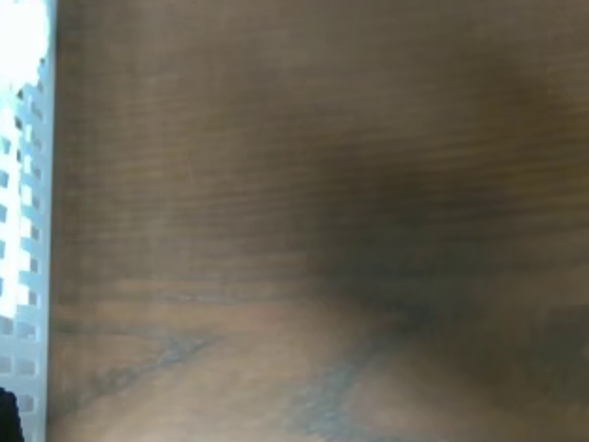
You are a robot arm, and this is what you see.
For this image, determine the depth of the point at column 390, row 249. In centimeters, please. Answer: ~25.3 centimeters
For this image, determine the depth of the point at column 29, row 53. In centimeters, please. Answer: ~26.9 centimeters
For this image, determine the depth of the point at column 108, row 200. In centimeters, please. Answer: ~27.1 centimeters
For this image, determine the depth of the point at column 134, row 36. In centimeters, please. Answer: ~29.3 centimeters
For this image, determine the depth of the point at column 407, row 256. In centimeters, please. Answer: ~25.2 centimeters
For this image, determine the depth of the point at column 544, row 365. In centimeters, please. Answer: ~23.5 centimeters
